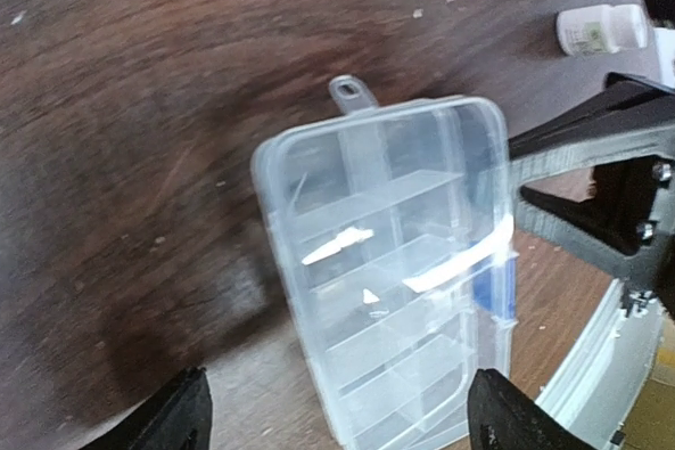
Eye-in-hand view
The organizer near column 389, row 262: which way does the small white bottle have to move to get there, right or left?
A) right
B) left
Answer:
B
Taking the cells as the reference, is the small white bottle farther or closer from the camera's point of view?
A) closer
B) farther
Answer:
B
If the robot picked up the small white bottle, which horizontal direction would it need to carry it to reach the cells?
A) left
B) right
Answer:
A
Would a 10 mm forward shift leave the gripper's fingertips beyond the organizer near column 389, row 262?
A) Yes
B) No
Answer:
B
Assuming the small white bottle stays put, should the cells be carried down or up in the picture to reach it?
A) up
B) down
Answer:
A
